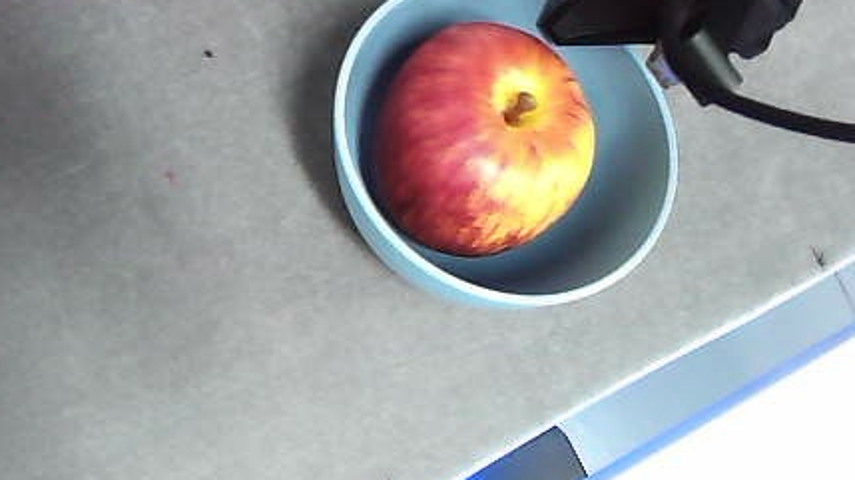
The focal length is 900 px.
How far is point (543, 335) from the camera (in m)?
0.35
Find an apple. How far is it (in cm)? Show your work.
Pixel: (485, 122)
Edges: (485, 22), (485, 253)
Span in pixels = 253 - 22 = 231 px
Real span ~ 7.5 cm
Depth = focal length * real span / span in pixels = 900 * 7.5 / 231 = 29.2 cm
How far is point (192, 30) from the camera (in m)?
0.34
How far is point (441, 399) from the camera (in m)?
0.34
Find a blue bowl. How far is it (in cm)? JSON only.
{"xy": [614, 222], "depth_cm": 31.4}
